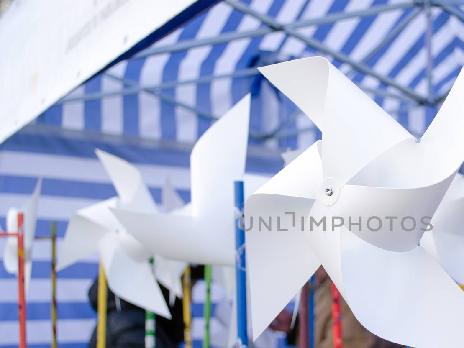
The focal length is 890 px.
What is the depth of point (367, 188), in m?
0.864
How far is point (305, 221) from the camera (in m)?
0.935
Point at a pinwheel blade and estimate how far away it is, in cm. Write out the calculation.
Pixel: (280, 240)
Endpoints: (255, 339), (314, 143)
Span in pixels = √((314 − 255)² + (339 − 143)²) = 205 px
True span ≈ 21.9 cm
Distance = focal length × true span / span in pixels = 890 × 21.9 / 205 = 95.1 cm
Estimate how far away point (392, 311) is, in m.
0.855
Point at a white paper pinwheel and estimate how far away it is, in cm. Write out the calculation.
Pixel: (373, 198)
Endpoints: (323, 58), (390, 339)
Span in pixels = √((390 − 323)² + (339 − 58)²) = 289 px
True span ≈ 28.8 cm
Distance = focal length × true span / span in pixels = 890 × 28.8 / 289 = 88.7 cm
